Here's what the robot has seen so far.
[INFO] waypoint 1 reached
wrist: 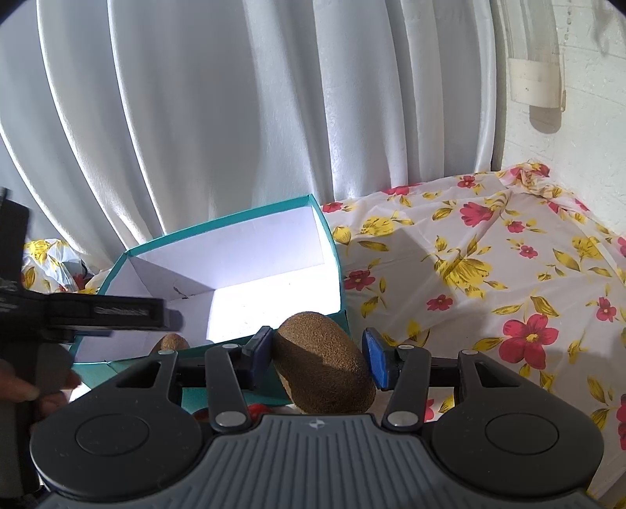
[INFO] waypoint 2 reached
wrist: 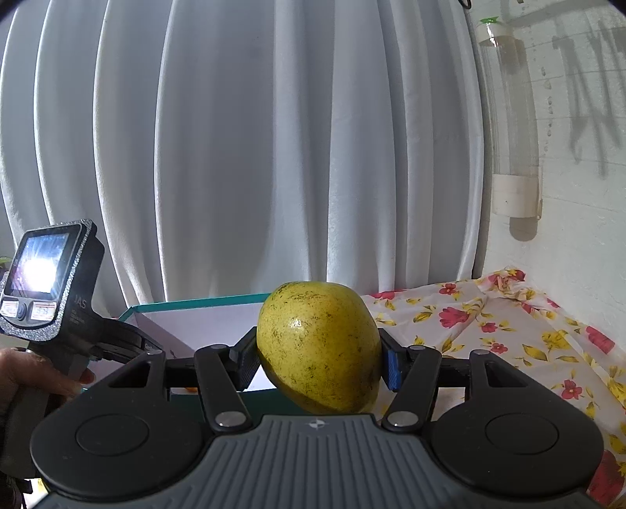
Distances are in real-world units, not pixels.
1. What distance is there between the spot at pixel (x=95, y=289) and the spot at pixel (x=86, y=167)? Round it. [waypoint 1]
The distance is about 22 cm.
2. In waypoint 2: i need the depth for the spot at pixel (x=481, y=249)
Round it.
The spot at pixel (x=481, y=249) sits about 63 cm away.
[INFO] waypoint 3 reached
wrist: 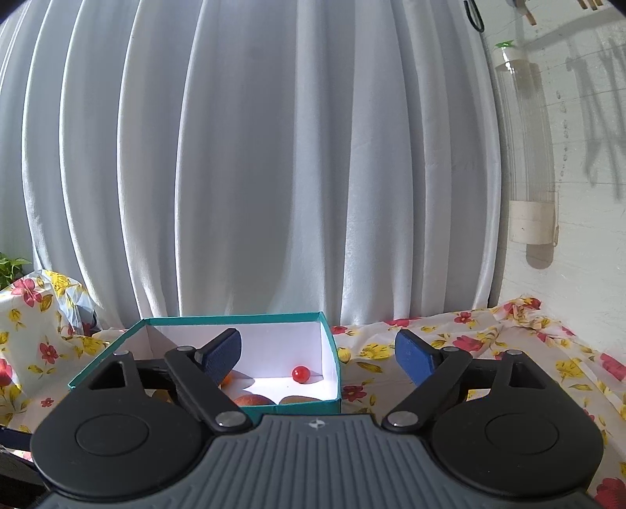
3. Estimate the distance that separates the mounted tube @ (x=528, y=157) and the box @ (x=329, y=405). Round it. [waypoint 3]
Just about 57 cm.
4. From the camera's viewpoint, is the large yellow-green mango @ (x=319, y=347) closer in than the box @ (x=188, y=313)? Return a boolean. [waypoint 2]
true
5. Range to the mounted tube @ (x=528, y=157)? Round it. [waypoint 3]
44 cm from the camera.
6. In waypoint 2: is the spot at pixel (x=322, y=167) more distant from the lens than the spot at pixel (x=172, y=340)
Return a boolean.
true
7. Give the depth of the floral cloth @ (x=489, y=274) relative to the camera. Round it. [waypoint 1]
Looks like 33 cm.
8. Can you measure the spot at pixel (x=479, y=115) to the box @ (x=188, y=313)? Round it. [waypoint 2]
Looks like 69 cm.
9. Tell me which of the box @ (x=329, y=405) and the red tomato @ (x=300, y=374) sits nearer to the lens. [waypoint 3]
That's the box.
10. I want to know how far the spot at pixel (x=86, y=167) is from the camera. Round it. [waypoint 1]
Close to 37 cm.
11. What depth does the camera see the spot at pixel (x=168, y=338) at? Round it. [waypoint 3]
Close to 40 cm.
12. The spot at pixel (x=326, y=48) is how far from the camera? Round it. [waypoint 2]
It's about 46 cm away.
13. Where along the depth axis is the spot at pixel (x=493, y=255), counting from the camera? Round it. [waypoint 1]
The spot at pixel (x=493, y=255) sits about 35 cm away.
